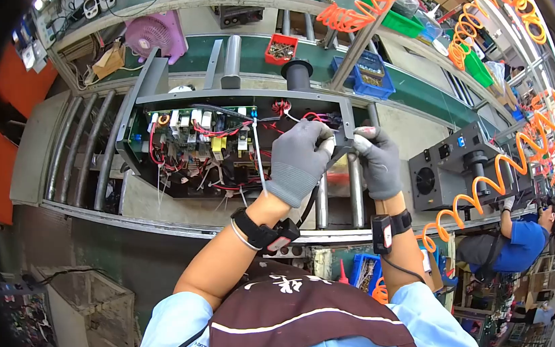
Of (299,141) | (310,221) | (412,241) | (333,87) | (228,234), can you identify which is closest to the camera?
(299,141)

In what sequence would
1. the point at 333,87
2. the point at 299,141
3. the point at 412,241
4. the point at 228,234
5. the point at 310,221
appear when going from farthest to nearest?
the point at 333,87 → the point at 310,221 → the point at 412,241 → the point at 228,234 → the point at 299,141

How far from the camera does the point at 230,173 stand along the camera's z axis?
1.814 feet

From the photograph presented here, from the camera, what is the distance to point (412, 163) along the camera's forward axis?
0.782m

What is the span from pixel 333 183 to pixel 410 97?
0.737 meters

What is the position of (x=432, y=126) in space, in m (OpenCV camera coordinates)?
(0.919, -0.300, 0.961)

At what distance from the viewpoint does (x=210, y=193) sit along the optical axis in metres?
0.620

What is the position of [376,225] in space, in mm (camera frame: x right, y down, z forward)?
(158, 82, 296)

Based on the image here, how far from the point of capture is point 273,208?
26.5cm

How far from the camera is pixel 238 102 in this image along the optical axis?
0.307 meters

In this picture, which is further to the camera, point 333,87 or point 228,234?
point 333,87

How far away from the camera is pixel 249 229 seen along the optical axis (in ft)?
0.879

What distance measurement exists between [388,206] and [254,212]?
0.230 meters

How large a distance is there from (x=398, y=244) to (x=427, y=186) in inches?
21.60

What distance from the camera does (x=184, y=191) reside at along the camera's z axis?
604 millimetres

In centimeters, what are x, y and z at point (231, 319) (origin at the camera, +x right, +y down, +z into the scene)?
(-5.3, 15.6, 17.9)

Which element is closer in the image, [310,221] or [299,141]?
[299,141]

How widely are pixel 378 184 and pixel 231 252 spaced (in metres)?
0.255

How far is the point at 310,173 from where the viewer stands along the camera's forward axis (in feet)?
0.866

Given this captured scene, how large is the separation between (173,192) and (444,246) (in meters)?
1.184

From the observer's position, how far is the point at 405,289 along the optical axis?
26.6 centimetres

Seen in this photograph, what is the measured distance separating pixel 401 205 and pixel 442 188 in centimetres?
53.2
